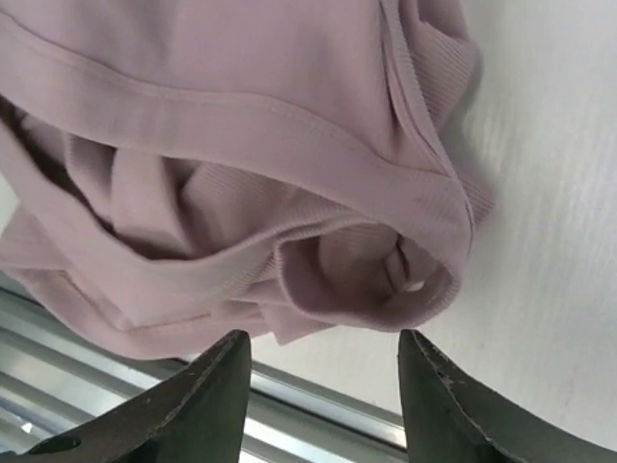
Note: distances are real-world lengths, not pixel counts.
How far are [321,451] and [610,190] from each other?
6.50 inches

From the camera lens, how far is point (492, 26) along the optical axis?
19.3 centimetres

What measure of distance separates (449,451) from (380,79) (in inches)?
4.38

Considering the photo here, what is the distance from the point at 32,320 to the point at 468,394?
29.9cm

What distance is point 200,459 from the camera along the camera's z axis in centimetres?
8.8

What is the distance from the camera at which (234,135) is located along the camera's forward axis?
17.4 cm

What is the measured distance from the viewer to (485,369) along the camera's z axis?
8.18 inches

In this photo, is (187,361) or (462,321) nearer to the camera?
(462,321)

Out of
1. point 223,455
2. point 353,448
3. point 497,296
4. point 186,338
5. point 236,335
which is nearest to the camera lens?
point 223,455

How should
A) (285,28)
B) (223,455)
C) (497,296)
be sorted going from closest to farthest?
1. (223,455)
2. (285,28)
3. (497,296)

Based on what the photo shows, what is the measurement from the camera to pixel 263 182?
19.7 cm

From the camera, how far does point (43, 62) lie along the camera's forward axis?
0.603ft

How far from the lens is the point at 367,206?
0.161 meters

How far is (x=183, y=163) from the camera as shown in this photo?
19.8 cm

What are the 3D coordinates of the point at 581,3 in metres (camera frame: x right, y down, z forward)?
(0.092, -0.077, 0.180)

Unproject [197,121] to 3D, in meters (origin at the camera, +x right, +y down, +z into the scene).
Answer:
(-0.036, -0.035, 0.180)

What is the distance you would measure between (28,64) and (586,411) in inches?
9.14

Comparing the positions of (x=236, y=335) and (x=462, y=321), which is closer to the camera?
(x=236, y=335)

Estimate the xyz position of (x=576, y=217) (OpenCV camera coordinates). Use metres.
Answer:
(0.096, -0.005, 0.188)

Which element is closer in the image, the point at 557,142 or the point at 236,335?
the point at 236,335

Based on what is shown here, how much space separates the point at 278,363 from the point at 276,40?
5.64 inches

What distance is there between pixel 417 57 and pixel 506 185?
0.057 meters

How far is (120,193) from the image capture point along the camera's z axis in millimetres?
205
